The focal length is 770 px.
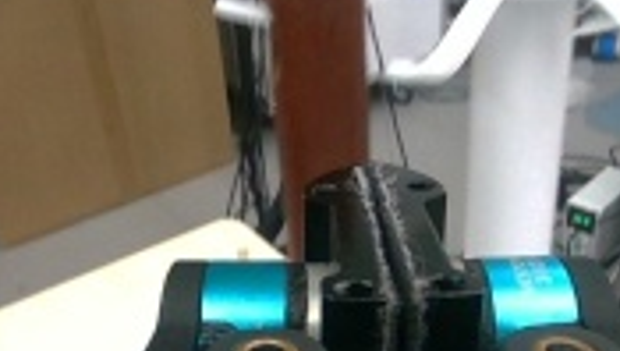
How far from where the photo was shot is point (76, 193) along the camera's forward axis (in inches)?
81.74

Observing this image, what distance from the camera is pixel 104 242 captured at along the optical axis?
79.04 inches

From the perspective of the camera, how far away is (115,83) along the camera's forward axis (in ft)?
6.66

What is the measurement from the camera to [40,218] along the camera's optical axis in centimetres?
204.4

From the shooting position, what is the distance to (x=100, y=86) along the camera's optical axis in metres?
2.01

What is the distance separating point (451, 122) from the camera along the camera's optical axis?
2.53 m

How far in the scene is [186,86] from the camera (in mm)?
2155

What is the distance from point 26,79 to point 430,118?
128.6 cm

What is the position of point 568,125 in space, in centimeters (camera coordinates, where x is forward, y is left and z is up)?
(242.7, -80.3, 15.3)

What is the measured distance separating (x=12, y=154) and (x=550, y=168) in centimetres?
196.1

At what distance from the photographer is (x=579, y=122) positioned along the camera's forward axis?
96.01 inches

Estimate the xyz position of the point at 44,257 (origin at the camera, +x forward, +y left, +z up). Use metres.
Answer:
(1.960, 0.685, -0.211)

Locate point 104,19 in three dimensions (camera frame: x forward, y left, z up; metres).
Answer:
(1.956, 0.523, 0.395)

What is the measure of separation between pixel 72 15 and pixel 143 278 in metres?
1.29

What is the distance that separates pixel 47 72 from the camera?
1917mm
